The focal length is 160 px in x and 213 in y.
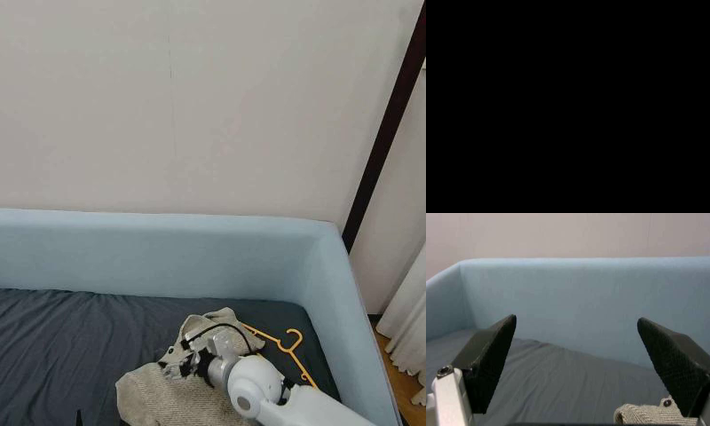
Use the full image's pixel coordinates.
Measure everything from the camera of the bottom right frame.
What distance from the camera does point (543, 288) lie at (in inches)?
34.83

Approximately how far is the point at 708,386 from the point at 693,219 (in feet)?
2.933

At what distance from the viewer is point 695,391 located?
0.080 metres

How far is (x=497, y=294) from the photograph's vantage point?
1.012 metres

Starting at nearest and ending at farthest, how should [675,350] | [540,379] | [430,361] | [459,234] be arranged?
[675,350], [540,379], [430,361], [459,234]

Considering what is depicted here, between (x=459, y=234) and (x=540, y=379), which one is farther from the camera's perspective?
(x=459, y=234)

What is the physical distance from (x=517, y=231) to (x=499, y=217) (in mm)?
161

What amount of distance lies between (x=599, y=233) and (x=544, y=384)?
66.5 centimetres

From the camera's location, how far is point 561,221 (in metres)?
0.925

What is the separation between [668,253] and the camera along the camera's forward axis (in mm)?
778

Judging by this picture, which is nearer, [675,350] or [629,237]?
[675,350]

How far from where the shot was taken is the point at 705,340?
0.654 meters

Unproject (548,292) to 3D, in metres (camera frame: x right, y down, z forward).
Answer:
(-0.109, -0.115, 0.878)

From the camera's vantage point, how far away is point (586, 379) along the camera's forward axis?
1.940ft

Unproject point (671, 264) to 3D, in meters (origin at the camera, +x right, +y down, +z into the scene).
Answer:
(0.437, -0.172, 0.672)

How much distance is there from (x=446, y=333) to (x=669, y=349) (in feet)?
4.099

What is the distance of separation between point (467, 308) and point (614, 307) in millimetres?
1020

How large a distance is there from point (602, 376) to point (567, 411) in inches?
7.87

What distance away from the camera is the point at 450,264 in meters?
1.296

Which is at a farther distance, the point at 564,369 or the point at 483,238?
the point at 483,238

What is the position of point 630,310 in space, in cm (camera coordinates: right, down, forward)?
(29.4, -3.2, 73.9)

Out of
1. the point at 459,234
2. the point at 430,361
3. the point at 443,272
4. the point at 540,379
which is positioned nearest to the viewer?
the point at 540,379

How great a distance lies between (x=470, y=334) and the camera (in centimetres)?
98.2
